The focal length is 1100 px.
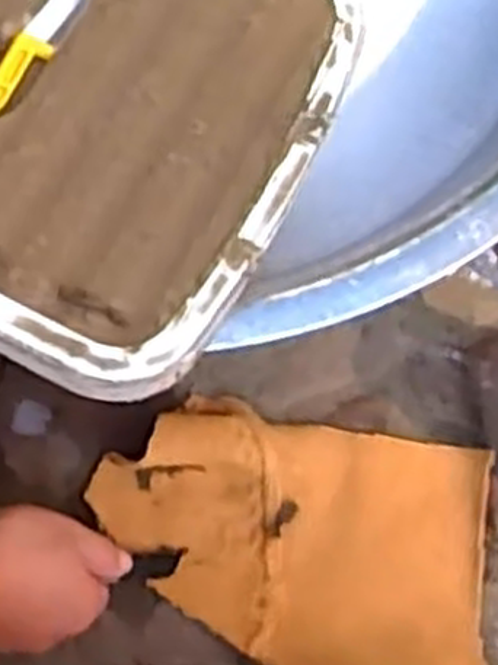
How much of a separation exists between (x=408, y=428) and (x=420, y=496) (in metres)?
0.041

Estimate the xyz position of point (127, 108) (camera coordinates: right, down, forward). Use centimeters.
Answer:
(-5.7, -10.6, 50.8)

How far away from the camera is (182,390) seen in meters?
0.667

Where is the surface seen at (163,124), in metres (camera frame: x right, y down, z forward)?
(-0.040, -0.099, 0.512)

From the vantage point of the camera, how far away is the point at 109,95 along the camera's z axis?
507 mm

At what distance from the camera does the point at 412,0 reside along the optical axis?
0.642 meters

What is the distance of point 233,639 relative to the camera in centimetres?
64.2

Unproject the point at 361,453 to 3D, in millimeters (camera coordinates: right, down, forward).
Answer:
(66, 71, 666)

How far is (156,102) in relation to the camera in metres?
0.514

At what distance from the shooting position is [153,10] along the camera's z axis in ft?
1.729

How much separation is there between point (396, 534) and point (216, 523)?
0.344 ft

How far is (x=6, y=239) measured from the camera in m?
0.478

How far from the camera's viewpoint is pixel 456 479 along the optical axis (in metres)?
0.664

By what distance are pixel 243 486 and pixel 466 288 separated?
0.184 m

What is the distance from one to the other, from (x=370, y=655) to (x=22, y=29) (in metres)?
0.387

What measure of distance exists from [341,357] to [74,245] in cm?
24.0

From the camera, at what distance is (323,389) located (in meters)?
0.673
